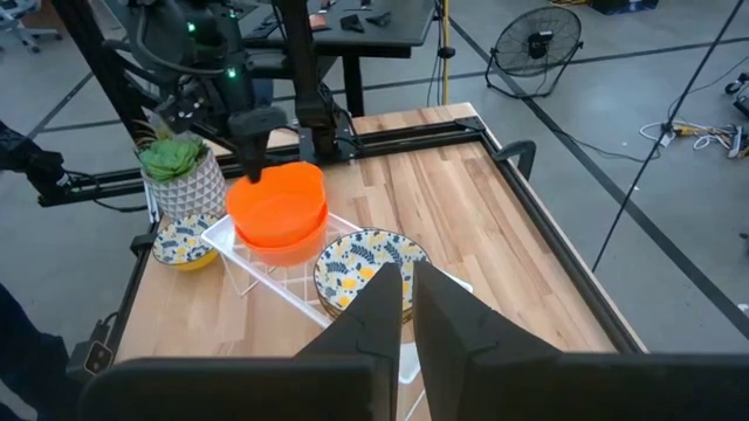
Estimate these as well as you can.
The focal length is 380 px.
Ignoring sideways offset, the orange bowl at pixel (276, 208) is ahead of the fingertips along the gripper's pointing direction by 0.373 m.
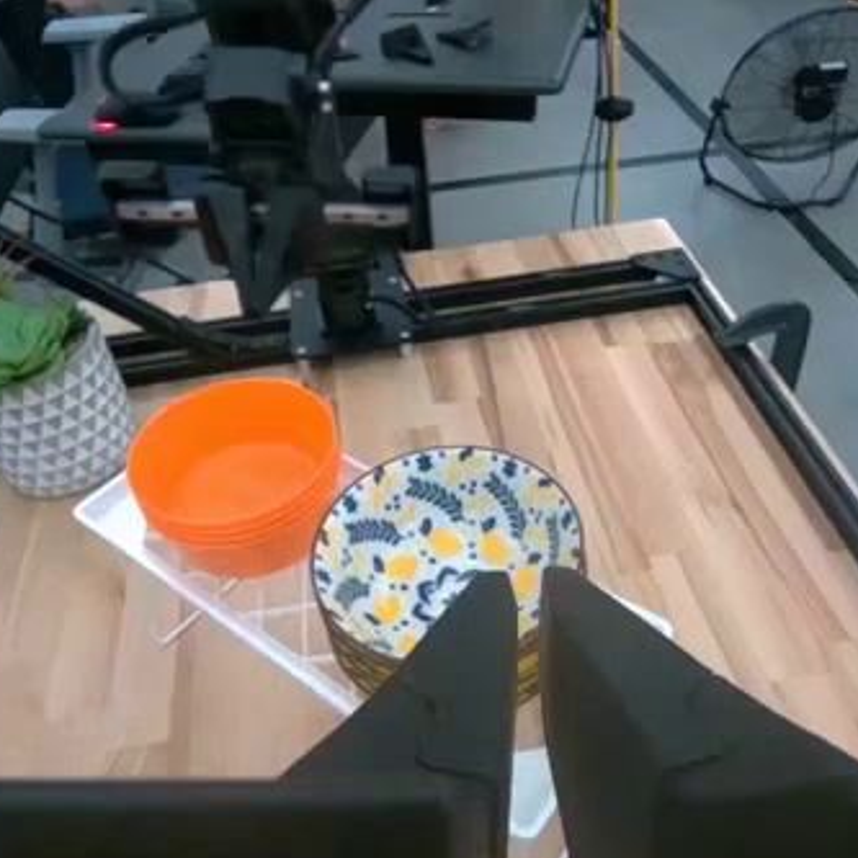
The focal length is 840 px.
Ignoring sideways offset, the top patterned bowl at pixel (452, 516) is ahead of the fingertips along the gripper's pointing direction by 0.298 m.
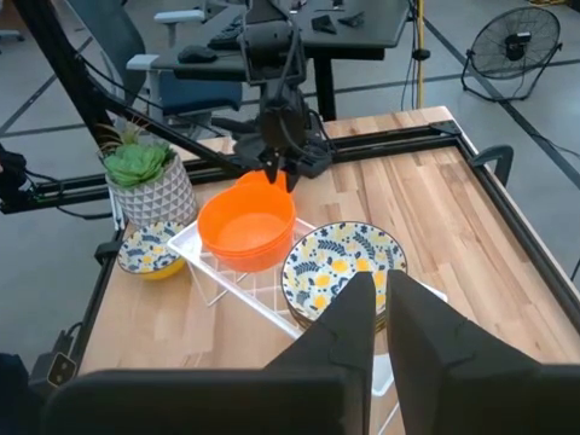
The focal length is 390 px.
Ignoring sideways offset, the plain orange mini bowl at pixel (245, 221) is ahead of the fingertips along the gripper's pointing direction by 0.395 m.
